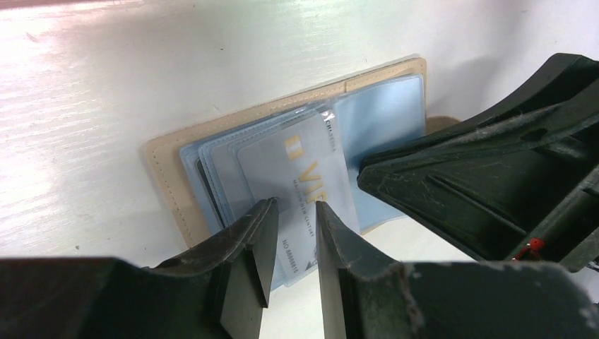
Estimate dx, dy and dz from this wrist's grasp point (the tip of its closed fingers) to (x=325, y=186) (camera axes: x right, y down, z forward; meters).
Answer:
(0.017, -0.009, 0.017)

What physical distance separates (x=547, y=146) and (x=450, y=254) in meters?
0.184

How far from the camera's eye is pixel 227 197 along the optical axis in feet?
0.474

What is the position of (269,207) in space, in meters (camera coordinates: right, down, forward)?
(-0.014, 0.014, 0.129)

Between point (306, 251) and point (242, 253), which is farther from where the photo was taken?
point (306, 251)

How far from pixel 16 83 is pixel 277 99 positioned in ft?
0.314

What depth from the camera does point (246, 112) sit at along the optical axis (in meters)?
0.143

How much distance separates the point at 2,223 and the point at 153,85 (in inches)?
2.96

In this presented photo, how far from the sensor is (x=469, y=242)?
147 millimetres

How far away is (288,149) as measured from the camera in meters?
0.148

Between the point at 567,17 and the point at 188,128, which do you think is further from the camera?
the point at 567,17

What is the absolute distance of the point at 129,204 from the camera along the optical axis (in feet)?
0.432

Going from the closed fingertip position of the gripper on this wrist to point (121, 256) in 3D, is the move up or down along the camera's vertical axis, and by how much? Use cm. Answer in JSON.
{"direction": "down", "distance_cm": 2.1}

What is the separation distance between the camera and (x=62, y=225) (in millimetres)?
122

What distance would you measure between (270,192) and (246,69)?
2.31 inches

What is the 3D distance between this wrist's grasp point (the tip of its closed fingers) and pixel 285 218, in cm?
1.3

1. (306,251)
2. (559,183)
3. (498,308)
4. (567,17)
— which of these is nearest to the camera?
(498,308)

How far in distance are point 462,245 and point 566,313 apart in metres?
0.128

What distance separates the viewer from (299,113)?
0.482ft

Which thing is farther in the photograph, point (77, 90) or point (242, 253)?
point (77, 90)

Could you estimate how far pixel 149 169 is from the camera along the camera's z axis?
5.15 inches

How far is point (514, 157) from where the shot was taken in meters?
0.131

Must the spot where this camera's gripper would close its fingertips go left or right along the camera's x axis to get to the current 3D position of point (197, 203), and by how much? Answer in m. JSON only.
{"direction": "left", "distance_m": 0.046}

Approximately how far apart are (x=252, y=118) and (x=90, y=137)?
65mm

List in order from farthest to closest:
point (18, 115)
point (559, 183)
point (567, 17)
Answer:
point (567, 17) > point (559, 183) > point (18, 115)

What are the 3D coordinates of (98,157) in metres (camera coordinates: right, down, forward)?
(-0.081, -0.006, 0.120)

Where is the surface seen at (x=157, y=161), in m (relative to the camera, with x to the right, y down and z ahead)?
(-0.063, -0.005, 0.131)
